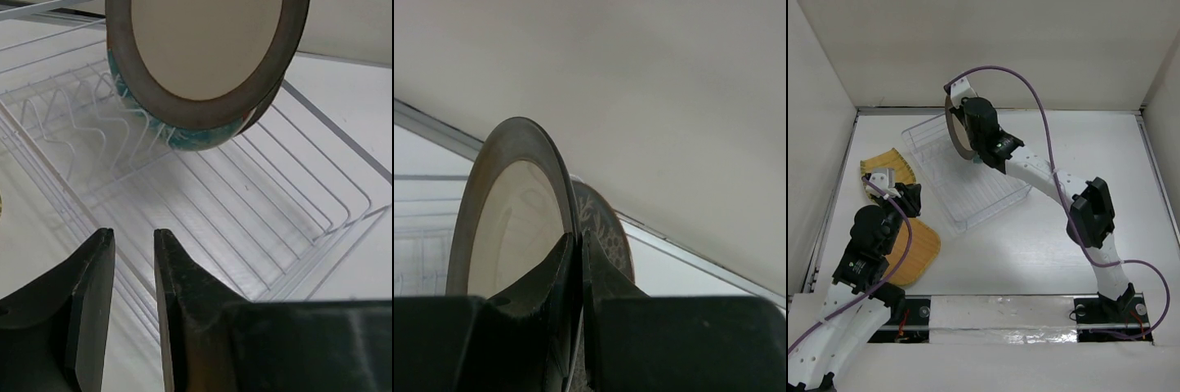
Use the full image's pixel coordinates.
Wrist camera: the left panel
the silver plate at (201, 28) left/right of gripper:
right
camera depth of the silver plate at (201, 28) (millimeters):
341
